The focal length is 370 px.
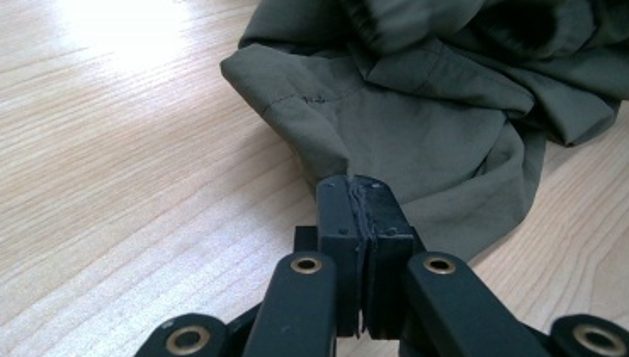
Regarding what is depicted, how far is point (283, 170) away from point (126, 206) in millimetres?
59

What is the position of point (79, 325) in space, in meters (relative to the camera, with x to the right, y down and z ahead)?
(-0.073, 0.045, 0.113)

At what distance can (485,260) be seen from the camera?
0.434 ft

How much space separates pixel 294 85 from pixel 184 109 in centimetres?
6.0

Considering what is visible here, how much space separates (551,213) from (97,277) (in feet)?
0.576

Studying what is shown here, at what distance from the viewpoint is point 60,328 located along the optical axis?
11.1 cm

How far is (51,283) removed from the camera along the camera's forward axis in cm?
11.7

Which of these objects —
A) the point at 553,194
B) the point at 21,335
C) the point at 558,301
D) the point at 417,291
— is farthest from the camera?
the point at 553,194

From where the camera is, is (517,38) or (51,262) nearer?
(51,262)

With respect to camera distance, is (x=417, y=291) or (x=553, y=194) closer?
(x=417, y=291)

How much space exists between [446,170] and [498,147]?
0.034m

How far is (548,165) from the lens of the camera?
166 millimetres

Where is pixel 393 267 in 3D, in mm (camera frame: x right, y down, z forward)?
(17, 19, 77)

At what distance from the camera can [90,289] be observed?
118 millimetres

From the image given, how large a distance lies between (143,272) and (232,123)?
0.068 meters

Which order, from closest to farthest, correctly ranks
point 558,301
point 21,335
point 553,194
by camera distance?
point 21,335 < point 558,301 < point 553,194

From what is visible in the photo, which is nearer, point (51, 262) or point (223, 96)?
point (51, 262)

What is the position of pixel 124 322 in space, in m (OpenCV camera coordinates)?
(-0.059, 0.045, 0.115)

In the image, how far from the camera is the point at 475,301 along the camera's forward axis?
61mm

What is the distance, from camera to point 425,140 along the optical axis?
0.511 feet

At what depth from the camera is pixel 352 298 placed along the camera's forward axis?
78 millimetres

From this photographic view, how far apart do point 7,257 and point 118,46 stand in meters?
0.099

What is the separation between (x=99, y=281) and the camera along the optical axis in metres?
0.119
